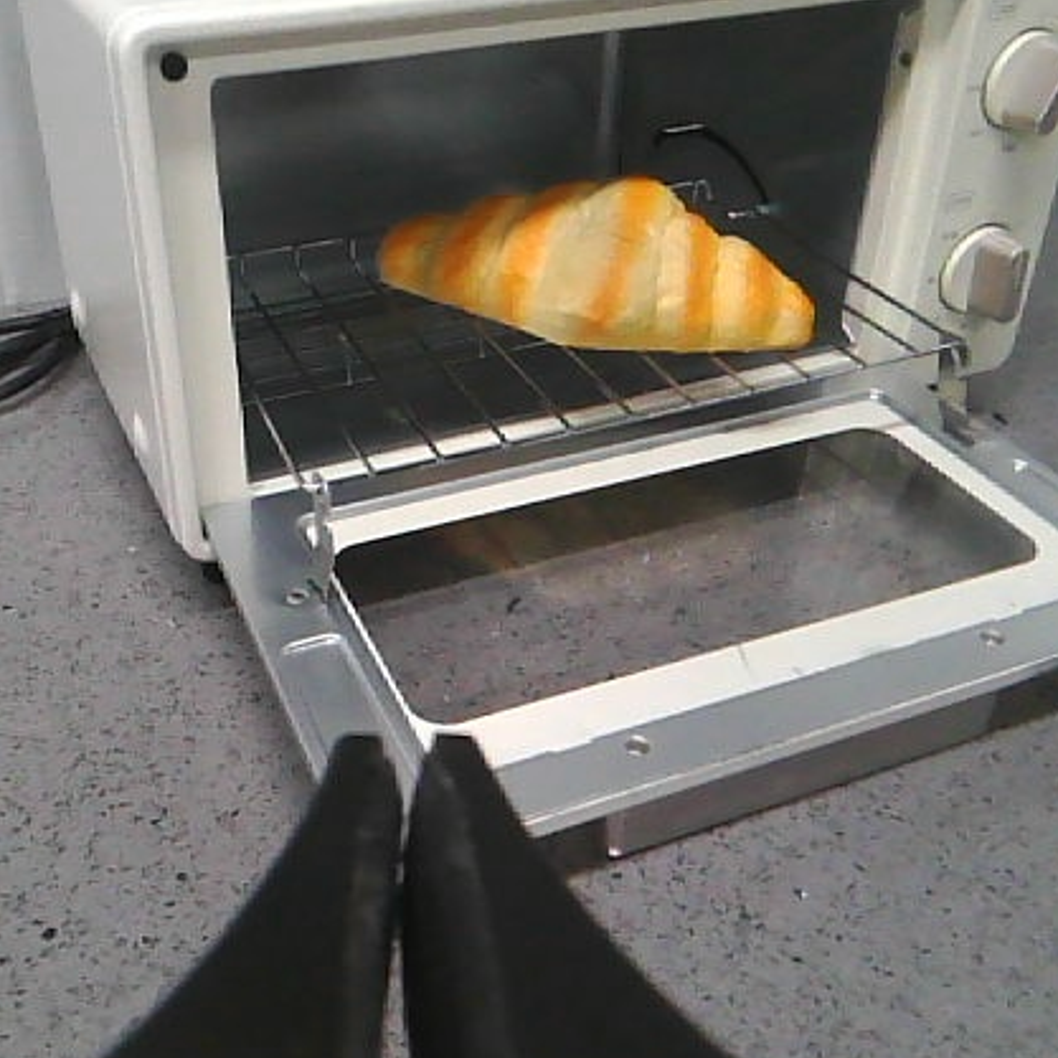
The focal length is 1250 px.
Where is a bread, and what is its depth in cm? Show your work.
Location: (582, 265)
Opposite edges: (379, 254), (777, 269)
Apparent span = sqrt((777 - 379)^2 + (269 - 254)^2) = 398 px
Real span: about 14.3 cm
Depth = focal length * real span / apparent span = 1250 * 14.3 / 398 = 44.9 cm
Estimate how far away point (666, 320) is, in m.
0.429
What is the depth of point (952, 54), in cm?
43.6
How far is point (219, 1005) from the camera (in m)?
0.071
